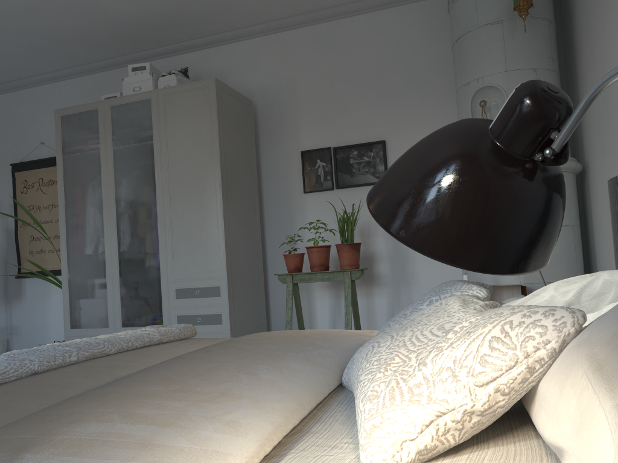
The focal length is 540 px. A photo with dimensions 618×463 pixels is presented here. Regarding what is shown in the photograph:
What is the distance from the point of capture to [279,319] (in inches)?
171

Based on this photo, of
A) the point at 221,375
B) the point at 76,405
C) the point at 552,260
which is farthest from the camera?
the point at 552,260

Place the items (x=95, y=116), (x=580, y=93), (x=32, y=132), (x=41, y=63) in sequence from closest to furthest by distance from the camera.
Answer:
(x=580, y=93), (x=41, y=63), (x=32, y=132), (x=95, y=116)

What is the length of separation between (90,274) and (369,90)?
13.8 feet

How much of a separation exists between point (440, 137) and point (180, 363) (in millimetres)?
994

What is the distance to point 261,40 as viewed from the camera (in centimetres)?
445

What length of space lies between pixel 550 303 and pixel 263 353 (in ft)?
2.13

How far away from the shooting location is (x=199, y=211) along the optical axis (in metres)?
3.77

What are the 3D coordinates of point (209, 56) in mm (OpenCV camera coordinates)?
(-861, -1596, 4613)

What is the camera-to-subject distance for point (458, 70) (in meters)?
3.39

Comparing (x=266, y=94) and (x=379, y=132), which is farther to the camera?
(x=266, y=94)

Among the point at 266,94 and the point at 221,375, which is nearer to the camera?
the point at 221,375

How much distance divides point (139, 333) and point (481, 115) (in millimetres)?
2407

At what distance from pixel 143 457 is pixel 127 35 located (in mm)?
4356

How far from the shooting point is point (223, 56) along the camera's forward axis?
15.0ft

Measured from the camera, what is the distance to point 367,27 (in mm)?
4156

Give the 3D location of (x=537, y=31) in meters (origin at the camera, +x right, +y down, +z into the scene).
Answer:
(1.34, -1.23, 3.13)

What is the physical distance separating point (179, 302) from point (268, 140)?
4.99 ft

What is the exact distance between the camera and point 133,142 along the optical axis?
21.0 ft

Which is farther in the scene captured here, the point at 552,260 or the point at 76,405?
the point at 552,260

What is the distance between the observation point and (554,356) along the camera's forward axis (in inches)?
29.0

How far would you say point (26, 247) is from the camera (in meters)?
5.20

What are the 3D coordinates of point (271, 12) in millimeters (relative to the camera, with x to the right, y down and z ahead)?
(-291, -1795, 4201)
